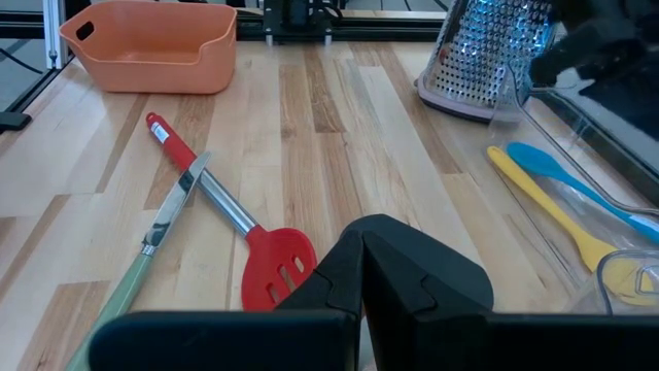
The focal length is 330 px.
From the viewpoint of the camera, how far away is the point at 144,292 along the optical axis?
0.855ft

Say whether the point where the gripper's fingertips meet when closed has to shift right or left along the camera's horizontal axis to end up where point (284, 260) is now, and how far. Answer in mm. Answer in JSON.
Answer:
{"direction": "left", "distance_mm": 47}

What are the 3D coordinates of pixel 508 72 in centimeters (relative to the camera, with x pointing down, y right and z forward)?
(-13.7, 21.0, 39.3)

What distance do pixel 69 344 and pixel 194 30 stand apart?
0.457 metres

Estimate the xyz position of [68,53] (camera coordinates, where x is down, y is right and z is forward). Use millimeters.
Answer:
(-213, -412, 522)

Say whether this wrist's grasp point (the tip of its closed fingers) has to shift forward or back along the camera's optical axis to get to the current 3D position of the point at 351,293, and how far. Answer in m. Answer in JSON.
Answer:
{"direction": "back", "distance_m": 0.045}

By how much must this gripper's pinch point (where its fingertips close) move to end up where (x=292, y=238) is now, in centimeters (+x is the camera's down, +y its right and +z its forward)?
(2.1, -4.0, 15.6)

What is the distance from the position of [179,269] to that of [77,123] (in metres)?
0.273

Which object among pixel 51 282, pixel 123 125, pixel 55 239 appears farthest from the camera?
pixel 123 125

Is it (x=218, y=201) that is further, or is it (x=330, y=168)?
(x=330, y=168)

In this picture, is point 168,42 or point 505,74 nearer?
point 505,74

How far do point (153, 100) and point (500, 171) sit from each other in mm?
458

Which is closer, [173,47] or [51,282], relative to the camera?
[51,282]

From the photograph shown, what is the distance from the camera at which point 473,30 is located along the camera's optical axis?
42.9 cm

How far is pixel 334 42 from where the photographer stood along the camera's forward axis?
63.1 cm

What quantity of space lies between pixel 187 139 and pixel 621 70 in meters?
0.419

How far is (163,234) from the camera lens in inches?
11.20

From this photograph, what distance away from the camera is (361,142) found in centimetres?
41.7

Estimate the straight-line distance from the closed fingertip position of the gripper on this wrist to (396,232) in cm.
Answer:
21.1

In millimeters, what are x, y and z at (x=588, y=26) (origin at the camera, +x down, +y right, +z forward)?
(-107, 170, 218)

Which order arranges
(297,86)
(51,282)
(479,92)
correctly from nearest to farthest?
1. (51,282)
2. (479,92)
3. (297,86)

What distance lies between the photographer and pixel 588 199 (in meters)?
0.364

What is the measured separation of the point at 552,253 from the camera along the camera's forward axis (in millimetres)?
313

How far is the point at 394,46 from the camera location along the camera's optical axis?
0.638 m

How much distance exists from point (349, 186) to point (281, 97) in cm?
19.9

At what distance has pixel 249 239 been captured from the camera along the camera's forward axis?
0.963 ft

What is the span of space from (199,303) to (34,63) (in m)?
0.516
